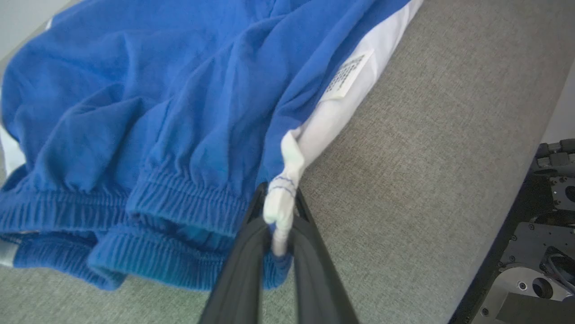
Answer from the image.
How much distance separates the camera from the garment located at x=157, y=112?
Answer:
Depth: 11.6 cm.
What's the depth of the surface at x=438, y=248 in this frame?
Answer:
I'd estimate 13.3 cm.
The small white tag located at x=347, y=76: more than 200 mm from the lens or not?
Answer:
No
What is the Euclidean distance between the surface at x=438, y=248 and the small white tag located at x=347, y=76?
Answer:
I'd say 11.8 cm.
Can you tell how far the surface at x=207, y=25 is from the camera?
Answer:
Its depth is about 13.8 cm.
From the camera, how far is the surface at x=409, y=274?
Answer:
Maybe 12.8 cm.
